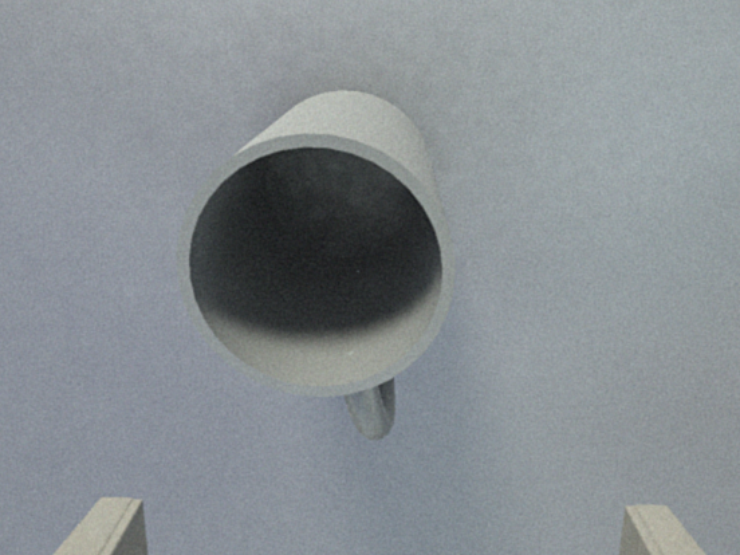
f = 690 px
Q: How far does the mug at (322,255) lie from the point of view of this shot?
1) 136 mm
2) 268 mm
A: 2
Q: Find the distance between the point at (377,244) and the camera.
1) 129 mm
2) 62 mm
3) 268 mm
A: 3
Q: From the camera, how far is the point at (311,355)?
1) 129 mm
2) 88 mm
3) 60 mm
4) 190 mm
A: 4
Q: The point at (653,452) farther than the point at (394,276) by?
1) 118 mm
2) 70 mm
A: 2
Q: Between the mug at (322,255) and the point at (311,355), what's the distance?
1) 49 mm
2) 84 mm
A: 2
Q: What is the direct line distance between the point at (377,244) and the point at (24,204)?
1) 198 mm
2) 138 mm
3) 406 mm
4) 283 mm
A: 2
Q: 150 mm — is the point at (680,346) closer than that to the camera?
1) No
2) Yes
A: 1
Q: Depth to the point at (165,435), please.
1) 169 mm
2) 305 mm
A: 2
